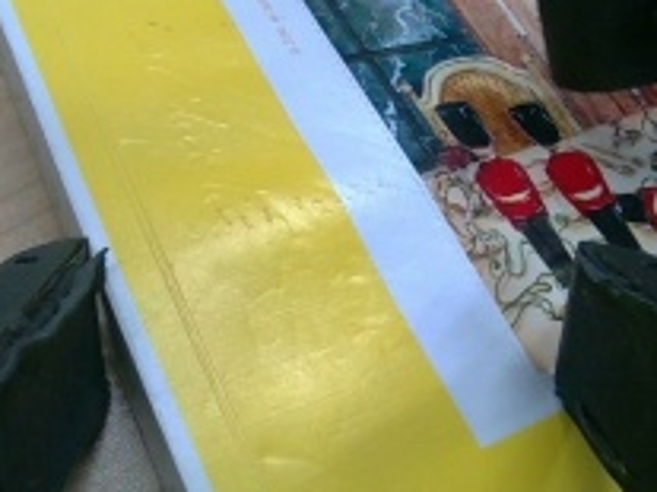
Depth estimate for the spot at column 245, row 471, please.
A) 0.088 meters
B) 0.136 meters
A) 0.088 meters
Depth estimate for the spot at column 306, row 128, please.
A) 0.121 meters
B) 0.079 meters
A) 0.121 meters
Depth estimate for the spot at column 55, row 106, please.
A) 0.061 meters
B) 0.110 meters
B) 0.110 meters
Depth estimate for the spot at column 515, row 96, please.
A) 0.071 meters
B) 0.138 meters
B) 0.138 meters
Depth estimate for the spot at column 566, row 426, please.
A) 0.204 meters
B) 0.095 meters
B) 0.095 meters
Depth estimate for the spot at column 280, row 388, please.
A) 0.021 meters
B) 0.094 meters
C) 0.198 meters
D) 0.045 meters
B) 0.094 meters
